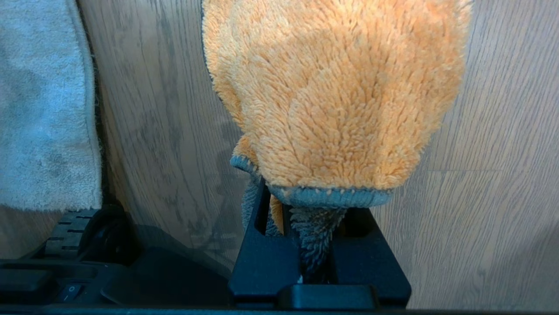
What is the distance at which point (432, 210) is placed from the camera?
1.656 ft

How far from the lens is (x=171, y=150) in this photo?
1.554 ft

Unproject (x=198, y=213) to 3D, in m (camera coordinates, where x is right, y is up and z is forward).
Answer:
(-0.149, -0.105, 0.519)

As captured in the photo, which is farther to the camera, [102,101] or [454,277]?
[454,277]

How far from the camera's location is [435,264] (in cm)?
55.1

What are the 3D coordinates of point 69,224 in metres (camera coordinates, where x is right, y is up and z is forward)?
(-0.327, -0.105, 0.433)

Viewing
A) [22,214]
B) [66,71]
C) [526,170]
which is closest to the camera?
[66,71]

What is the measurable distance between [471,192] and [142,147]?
0.58 metres

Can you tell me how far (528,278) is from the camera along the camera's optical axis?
21.77 inches

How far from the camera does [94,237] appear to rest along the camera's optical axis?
448 mm

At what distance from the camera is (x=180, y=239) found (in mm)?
543

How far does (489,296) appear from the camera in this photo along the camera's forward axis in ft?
1.89

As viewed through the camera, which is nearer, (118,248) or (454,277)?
(118,248)

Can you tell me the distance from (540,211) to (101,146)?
779 mm

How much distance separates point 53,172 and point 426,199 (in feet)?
2.12

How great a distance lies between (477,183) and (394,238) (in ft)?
0.57

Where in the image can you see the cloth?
(336, 96)

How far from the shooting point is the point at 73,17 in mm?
391
